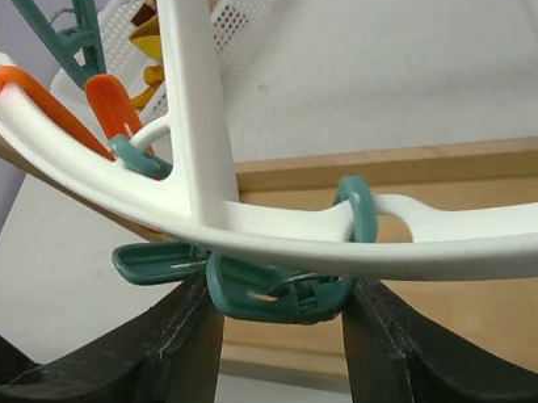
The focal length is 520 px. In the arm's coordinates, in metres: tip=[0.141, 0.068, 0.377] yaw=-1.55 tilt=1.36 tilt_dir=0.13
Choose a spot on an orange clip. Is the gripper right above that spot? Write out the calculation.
Orange clip: pixel (7, 74)
Where the gripper would land: (273, 274)
Gap right in the picture ≈ -0.054 m
Gap up in the picture ≈ 0.048 m
Picture right, in the arm's axes = (cos(yaw), sin(yaw)) = (cos(-1.55), sin(-1.55)) = (0.021, -1.000)
Picture up, in the arm's axes = (-sin(yaw), cos(yaw)) = (1.000, 0.021)
Move = gap right × picture right + gap up × picture up = -0.054 × (0.021, -1.000) + 0.048 × (1.000, 0.021) = (0.047, 0.055) m
Goal = tip + move = (0.141, 0.068) + (0.047, 0.055) = (0.188, 0.123) m
Distance to move = √(0.047² + 0.055²) = 0.072 m
Lined up (within 0.02 m)? 0.072 ≥ 0.02, so no
